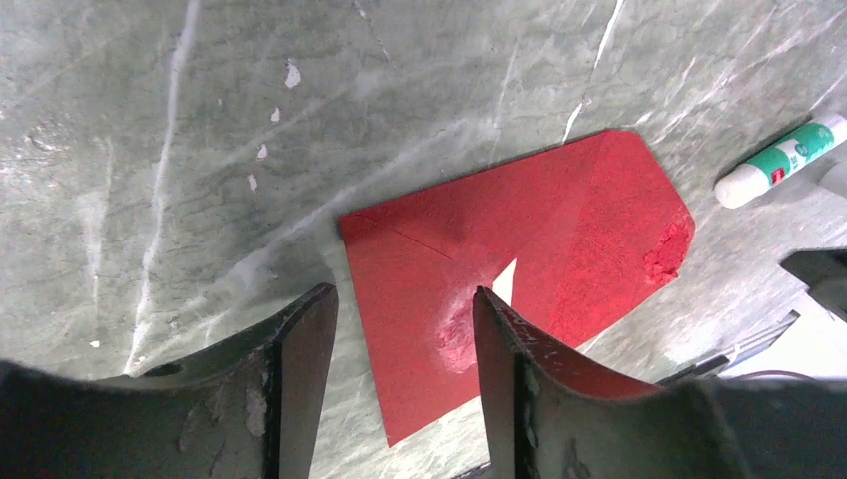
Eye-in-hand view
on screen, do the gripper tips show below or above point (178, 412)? above
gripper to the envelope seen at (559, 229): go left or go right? right
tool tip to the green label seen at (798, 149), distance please 246 millimetres
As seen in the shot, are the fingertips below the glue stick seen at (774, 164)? yes
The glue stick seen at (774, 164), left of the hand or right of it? right
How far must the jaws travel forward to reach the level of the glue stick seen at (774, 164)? 104 millimetres
